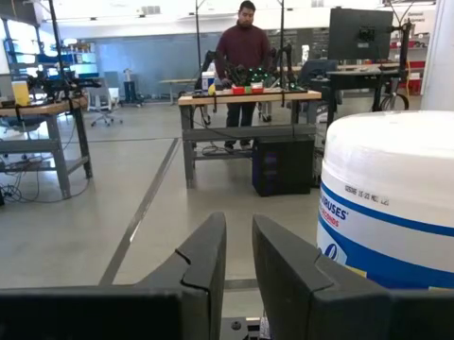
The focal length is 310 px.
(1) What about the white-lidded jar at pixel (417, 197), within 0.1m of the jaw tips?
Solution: Yep
